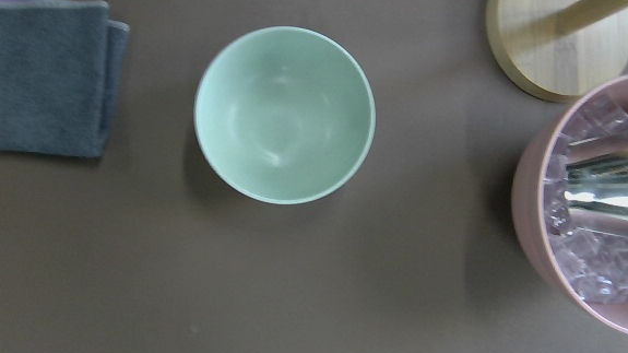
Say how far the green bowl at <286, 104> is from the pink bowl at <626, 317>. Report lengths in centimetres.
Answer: 31.5
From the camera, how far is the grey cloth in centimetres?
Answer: 39.7
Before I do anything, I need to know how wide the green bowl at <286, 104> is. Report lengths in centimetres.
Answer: 13.3
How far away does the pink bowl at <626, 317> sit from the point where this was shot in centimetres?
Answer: 39.0
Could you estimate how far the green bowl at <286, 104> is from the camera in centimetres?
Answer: 42.4
